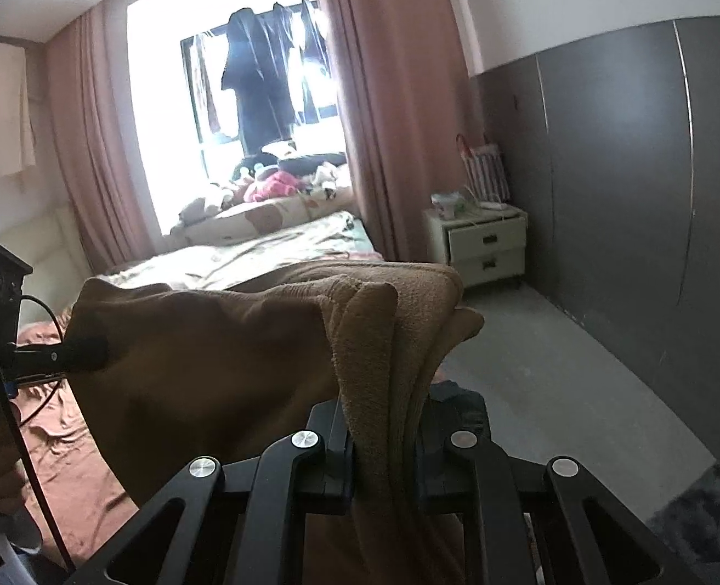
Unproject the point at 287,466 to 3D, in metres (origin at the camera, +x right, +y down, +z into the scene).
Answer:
(-0.017, 0.040, 0.071)

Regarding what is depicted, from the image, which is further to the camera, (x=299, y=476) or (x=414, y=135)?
(x=414, y=135)

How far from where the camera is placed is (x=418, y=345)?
3.78 inches

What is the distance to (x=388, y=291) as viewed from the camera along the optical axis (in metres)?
0.098

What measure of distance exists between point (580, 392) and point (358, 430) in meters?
0.993

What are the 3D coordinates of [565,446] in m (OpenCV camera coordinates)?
(0.494, 0.383, 0.673)

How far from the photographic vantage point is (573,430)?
0.709 meters

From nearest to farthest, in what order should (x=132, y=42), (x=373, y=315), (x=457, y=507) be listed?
(x=457, y=507) → (x=373, y=315) → (x=132, y=42)

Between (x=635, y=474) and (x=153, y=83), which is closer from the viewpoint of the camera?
(x=635, y=474)

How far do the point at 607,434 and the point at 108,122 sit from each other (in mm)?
2241

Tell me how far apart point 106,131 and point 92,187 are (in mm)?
270

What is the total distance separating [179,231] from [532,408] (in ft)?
5.281

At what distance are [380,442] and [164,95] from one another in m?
1.989

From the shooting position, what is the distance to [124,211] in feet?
4.495

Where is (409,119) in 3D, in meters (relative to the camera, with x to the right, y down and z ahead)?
(0.204, -0.731, 1.323)

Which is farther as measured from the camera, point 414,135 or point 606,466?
point 414,135

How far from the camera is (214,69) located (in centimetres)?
142.6

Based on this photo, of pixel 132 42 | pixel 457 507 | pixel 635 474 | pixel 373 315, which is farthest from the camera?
pixel 132 42

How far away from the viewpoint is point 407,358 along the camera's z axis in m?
0.094

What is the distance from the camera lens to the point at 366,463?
0.278 ft

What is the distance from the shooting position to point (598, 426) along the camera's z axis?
68.9cm

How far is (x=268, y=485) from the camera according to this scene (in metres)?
0.064

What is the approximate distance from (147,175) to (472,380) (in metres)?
1.715
